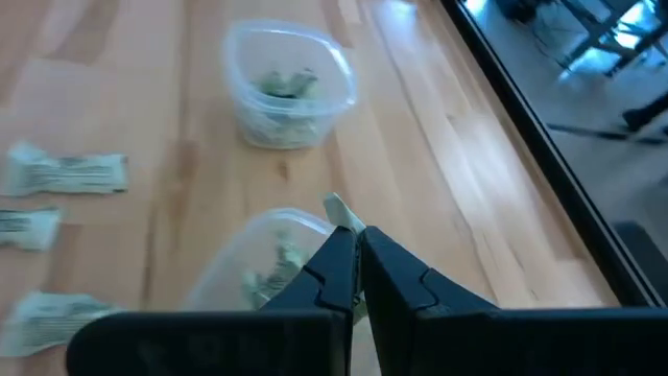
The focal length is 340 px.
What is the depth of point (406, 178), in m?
0.283
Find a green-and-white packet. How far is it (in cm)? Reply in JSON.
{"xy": [49, 316], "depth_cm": 15.1}
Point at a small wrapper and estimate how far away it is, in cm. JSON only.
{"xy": [28, 228], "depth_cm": 16.6}
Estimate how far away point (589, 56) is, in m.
2.999
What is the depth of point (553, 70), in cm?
264.2
